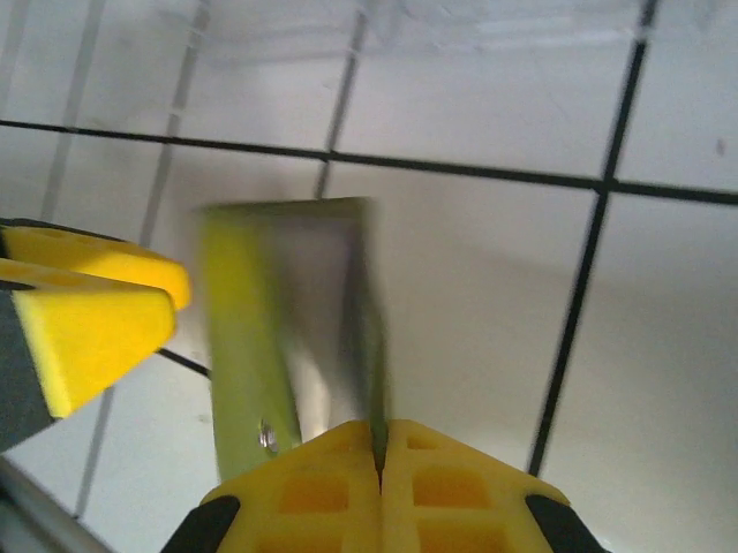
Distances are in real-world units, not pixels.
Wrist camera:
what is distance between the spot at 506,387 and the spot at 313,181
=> 4.2 in.
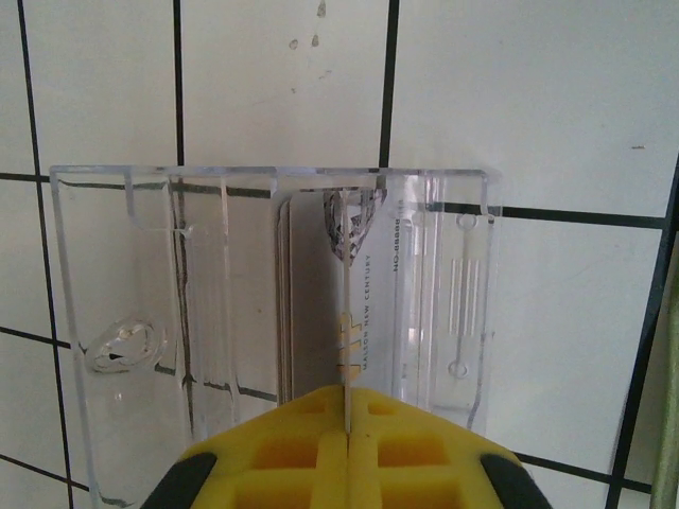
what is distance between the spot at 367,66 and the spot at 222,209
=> 3.6 in.
